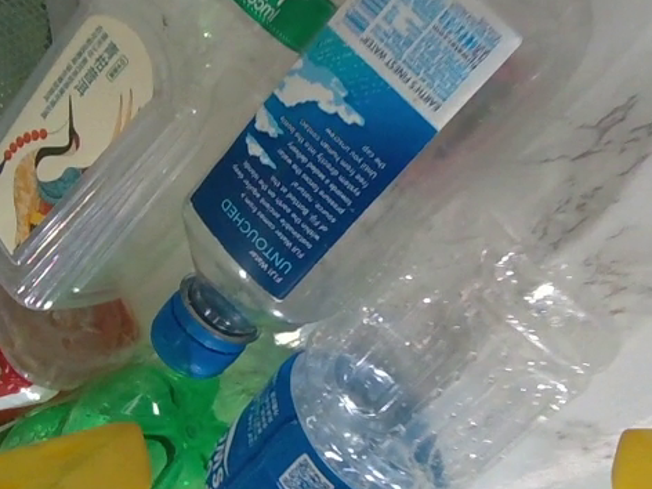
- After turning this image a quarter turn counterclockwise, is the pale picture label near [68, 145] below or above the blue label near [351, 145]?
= below
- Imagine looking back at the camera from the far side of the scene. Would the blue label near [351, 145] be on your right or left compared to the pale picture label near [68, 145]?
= left
